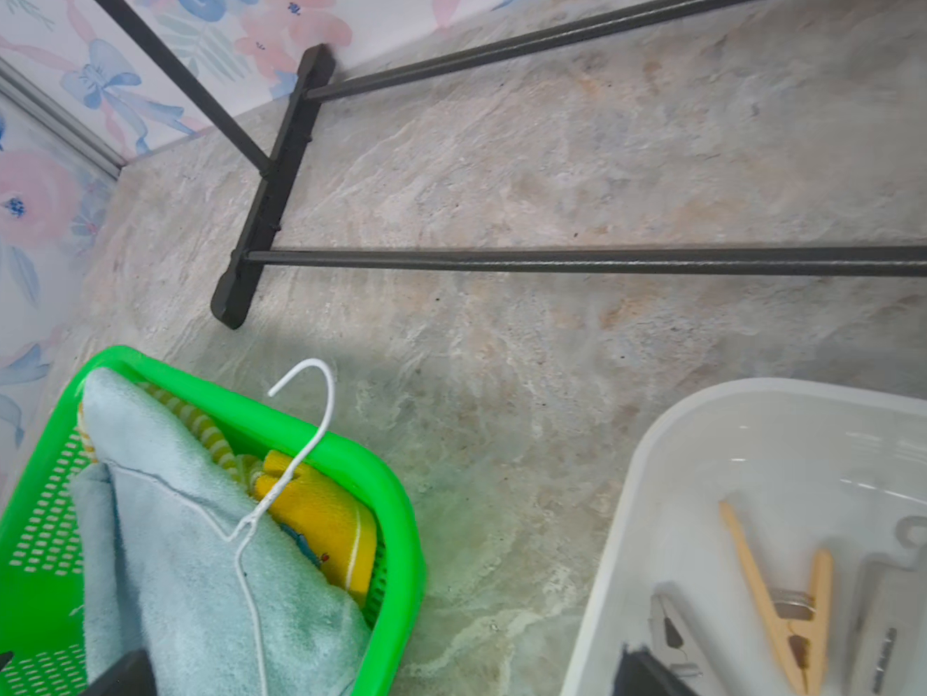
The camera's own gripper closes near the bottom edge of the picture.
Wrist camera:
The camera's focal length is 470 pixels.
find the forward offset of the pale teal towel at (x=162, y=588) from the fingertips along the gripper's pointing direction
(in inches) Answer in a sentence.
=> Counting only the direction the gripper points, the pale teal towel at (x=162, y=588) is ahead of the jaw tips by 6.1 inches.
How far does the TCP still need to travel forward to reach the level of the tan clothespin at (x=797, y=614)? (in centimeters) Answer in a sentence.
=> In the pointing direction, the distance still to close between the jaws and the tan clothespin at (x=797, y=614) is 8.7 centimeters.
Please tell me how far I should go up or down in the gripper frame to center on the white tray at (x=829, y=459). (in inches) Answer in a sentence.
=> The TCP, moving up or down in the gripper's frame to center on the white tray at (x=829, y=459), needs to go 1.0 inches down.
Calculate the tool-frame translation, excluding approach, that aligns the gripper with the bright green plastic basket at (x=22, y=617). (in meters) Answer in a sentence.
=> To center the bright green plastic basket at (x=22, y=617) on the tool axis, the gripper moves 0.316 meters left and 0.234 meters down.
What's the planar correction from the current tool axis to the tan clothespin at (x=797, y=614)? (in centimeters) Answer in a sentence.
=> The in-plane displacement from the gripper axis to the tan clothespin at (x=797, y=614) amounts to 17.6 centimeters right and 8.0 centimeters down.
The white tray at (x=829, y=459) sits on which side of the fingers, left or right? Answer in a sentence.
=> To center on the white tray at (x=829, y=459), the arm must translate right.
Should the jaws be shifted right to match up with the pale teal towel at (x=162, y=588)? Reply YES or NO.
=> NO.
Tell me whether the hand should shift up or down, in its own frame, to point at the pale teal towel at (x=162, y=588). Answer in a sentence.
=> In the end effector's frame, the vertical direction toward the pale teal towel at (x=162, y=588) is down.
